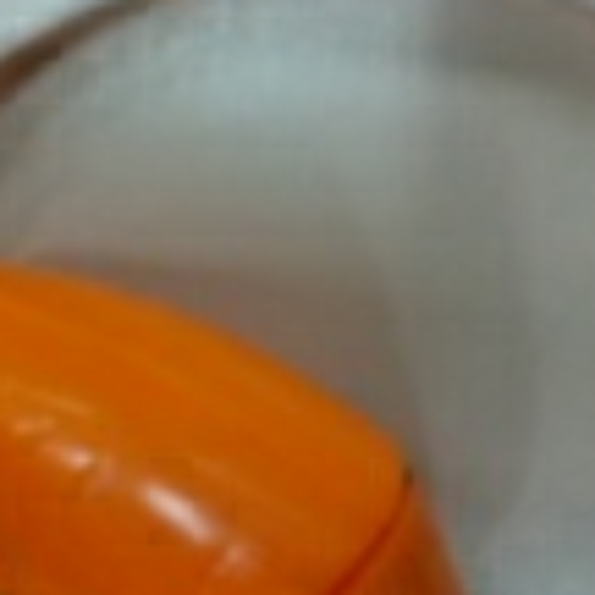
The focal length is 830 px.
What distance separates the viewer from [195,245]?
9.4 cm

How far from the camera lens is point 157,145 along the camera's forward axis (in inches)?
3.63

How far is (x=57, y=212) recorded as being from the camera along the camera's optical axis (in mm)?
94

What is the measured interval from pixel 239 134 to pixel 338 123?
0.011 meters

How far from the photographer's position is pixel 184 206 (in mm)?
93

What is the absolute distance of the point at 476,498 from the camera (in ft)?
0.321

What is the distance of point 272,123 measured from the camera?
0.091 meters

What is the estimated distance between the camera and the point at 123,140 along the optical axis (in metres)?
0.092

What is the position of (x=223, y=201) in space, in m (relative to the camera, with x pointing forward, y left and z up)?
(0.093, 0.008, 0.011)

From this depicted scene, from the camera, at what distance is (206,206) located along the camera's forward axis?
93 millimetres

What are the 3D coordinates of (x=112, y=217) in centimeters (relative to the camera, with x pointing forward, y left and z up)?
(9.4, 2.0, 0.9)

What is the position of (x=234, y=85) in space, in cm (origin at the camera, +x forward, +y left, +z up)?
(9.0, 0.7, 2.2)

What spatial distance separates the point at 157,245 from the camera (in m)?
0.094

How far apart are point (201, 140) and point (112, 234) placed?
1.4cm

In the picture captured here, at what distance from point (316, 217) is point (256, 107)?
1.3 cm
